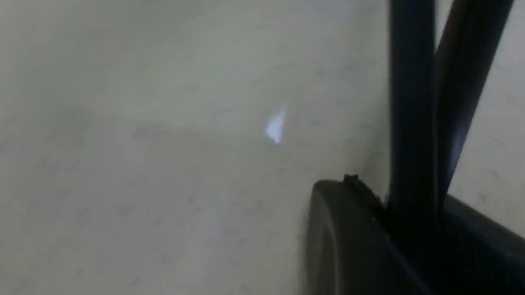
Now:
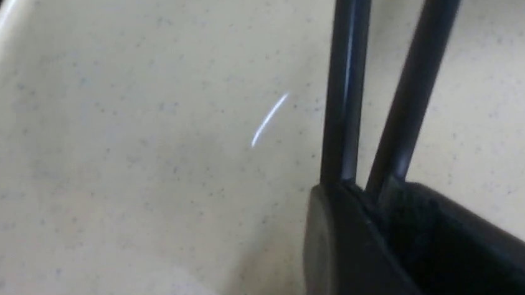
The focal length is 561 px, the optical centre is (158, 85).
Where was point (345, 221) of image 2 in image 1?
on the gripper
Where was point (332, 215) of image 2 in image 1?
on the gripper
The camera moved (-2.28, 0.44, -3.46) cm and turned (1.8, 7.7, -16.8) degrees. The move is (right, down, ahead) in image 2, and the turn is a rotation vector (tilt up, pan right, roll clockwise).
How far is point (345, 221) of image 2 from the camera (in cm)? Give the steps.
In image 1: it moves with the camera, so can't triangulate
Depth by eye: about 10.1 cm
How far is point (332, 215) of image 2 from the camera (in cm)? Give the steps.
In image 1: it moves with the camera, so can't triangulate
Depth by eye: about 10.8 cm
